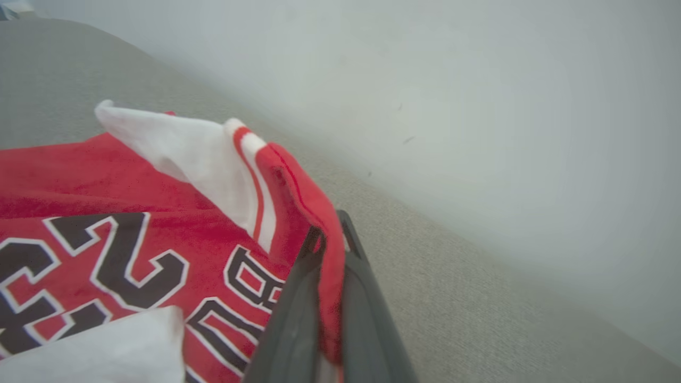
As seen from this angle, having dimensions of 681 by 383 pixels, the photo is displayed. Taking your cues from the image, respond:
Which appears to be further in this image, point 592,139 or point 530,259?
point 530,259

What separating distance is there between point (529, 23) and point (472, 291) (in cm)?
29.4

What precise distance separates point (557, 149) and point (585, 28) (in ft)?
0.435

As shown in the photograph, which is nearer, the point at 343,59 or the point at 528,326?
the point at 528,326

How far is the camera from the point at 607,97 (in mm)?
273

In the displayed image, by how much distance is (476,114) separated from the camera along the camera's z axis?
13.65 inches

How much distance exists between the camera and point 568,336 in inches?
8.20

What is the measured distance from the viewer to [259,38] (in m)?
0.429

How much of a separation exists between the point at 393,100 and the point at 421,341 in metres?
0.333

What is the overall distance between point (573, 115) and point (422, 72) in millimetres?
188

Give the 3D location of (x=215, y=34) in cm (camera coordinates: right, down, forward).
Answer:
(-22.9, -32.3, 46.4)

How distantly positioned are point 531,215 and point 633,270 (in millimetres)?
160

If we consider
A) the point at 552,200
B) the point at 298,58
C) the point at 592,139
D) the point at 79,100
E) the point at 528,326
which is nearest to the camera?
the point at 528,326

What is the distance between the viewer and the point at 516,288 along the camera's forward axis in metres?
0.230

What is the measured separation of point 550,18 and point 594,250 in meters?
0.320

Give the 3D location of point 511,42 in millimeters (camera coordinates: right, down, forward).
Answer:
(194, -193, 289)

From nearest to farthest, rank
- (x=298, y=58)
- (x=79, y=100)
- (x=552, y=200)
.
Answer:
(x=79, y=100), (x=552, y=200), (x=298, y=58)

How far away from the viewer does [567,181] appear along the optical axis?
338 millimetres

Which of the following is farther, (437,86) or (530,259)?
(530,259)

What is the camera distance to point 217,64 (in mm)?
500

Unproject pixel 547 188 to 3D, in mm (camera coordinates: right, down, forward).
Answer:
(287, -33, 355)

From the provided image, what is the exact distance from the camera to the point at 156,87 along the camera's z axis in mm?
293

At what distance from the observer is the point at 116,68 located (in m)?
0.298
